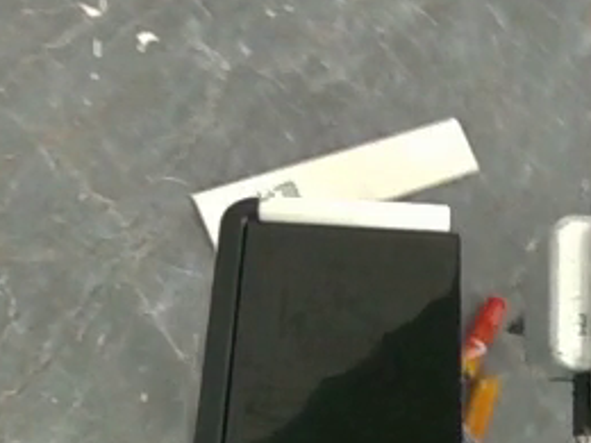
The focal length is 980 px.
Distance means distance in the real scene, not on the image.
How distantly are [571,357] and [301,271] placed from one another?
0.169 m

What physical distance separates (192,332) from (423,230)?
0.312m

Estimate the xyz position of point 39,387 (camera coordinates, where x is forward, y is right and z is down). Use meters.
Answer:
(0.364, -0.094, 0.062)

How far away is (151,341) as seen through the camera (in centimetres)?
38.8

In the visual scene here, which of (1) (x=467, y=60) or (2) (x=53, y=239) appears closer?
(2) (x=53, y=239)

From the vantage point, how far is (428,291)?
0.295 feet

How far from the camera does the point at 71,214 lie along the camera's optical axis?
39.2 cm

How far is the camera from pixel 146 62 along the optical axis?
42.9 cm

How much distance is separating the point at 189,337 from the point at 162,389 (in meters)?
0.025

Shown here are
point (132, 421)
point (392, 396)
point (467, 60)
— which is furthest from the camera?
point (467, 60)

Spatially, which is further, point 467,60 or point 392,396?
point 467,60

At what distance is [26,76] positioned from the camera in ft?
1.324

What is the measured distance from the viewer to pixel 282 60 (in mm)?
461

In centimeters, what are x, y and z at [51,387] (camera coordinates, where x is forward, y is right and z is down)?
(36.5, -9.1, 6.2)

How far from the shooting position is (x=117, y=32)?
16.85 inches

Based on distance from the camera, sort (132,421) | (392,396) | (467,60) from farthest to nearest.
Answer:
(467,60)
(132,421)
(392,396)

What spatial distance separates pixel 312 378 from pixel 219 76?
1.198 ft

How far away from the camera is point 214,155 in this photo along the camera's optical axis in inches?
16.88

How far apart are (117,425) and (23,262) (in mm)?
72

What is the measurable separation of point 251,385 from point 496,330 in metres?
0.387

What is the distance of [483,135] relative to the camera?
501mm

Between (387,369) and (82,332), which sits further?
(82,332)

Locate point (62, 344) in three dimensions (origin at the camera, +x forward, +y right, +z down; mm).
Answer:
(372, -88, 47)
